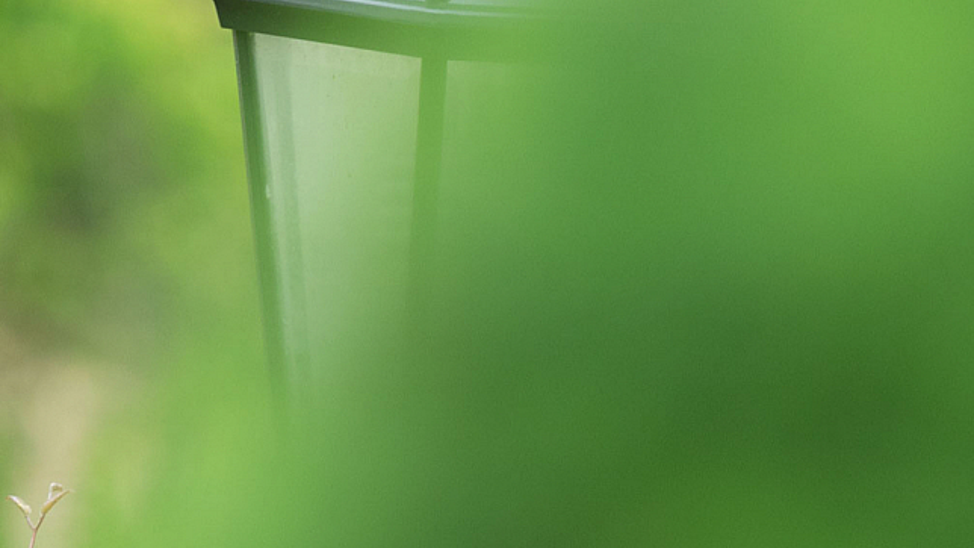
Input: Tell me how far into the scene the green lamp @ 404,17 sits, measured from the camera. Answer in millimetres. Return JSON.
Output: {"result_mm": 1312}
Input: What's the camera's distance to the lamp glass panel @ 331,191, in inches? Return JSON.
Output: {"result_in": 55.9}
